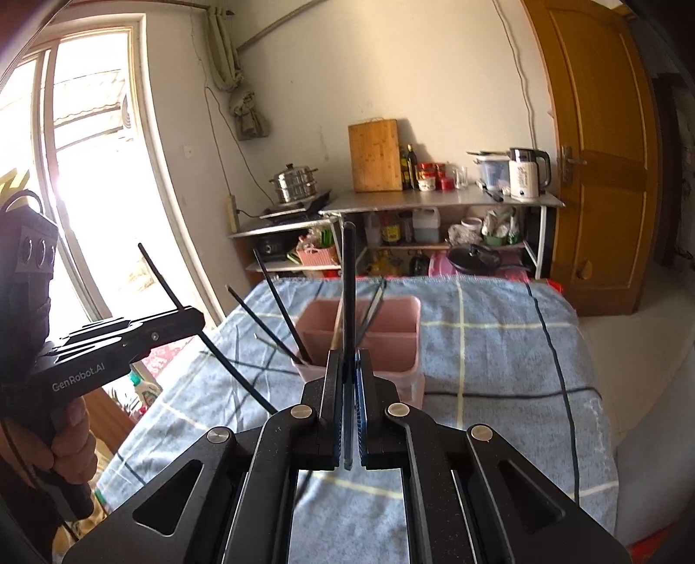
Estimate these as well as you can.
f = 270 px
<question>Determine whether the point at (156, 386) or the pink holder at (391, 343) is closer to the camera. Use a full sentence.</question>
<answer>The nearer to the camera, of the point at (156, 386) and the pink holder at (391, 343), is the pink holder at (391, 343).</answer>
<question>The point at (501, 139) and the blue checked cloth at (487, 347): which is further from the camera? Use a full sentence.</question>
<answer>Of the point at (501, 139) and the blue checked cloth at (487, 347), the one with the larger depth is the point at (501, 139).</answer>
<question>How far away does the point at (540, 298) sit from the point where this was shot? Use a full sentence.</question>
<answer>The camera depth at the point at (540, 298) is 0.444 metres.</answer>
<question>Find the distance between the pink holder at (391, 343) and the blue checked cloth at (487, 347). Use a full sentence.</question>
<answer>The Euclidean distance from the pink holder at (391, 343) to the blue checked cloth at (487, 347) measures 0.201 metres.</answer>
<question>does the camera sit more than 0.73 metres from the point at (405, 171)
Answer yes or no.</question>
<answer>yes</answer>
